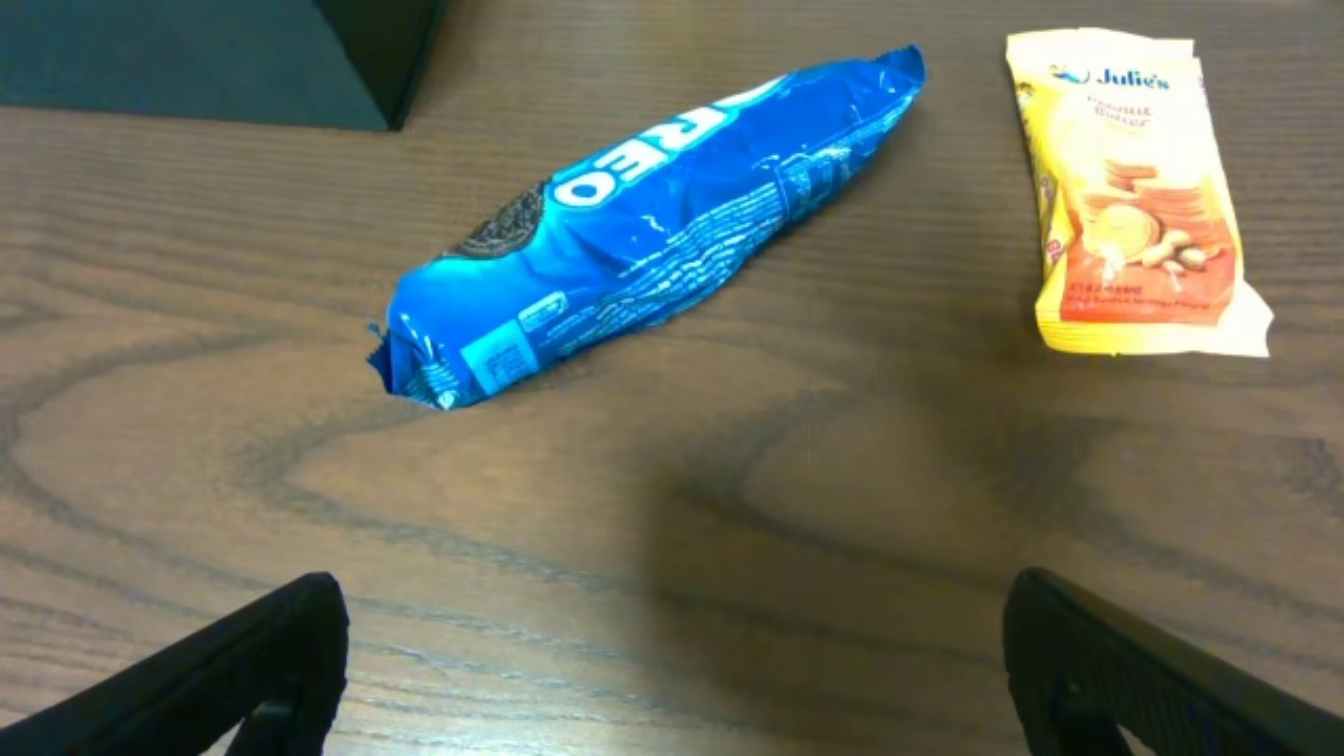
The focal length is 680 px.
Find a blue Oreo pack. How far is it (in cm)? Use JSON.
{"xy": [641, 211], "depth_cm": 19.4}
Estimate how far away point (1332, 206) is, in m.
0.22
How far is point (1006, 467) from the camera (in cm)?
19.7
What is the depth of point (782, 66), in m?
0.26
